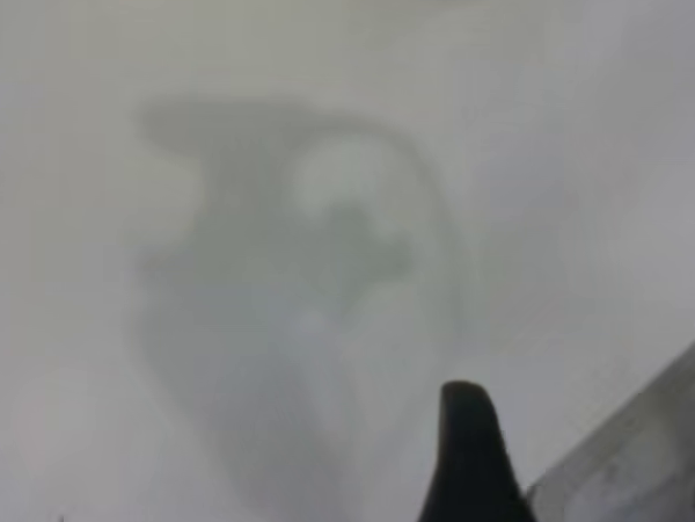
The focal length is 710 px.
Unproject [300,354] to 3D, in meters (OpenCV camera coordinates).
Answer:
(-0.031, 0.063, 0.474)

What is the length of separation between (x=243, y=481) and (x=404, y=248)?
194 millimetres

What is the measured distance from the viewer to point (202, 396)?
0.473 meters

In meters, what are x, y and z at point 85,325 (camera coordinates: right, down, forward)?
(-0.168, 0.041, 0.457)

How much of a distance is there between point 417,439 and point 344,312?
367 mm

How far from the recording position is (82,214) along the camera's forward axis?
0.444 meters

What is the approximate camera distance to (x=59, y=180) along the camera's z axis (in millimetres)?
439

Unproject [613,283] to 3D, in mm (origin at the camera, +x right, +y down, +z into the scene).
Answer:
(181, 15, 485)

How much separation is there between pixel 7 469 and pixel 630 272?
0.436m

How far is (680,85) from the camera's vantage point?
0.464 metres

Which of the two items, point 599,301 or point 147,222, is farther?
point 599,301

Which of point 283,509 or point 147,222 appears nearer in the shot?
point 147,222

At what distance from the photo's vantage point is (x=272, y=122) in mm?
444

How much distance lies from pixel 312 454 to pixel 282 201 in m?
0.176

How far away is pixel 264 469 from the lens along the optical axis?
487 millimetres

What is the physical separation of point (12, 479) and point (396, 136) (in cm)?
33.8

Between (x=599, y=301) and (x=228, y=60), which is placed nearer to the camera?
(x=228, y=60)

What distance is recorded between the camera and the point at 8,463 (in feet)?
1.541

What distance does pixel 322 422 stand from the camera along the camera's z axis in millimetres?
485

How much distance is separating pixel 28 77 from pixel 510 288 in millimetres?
329

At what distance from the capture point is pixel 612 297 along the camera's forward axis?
48.7cm
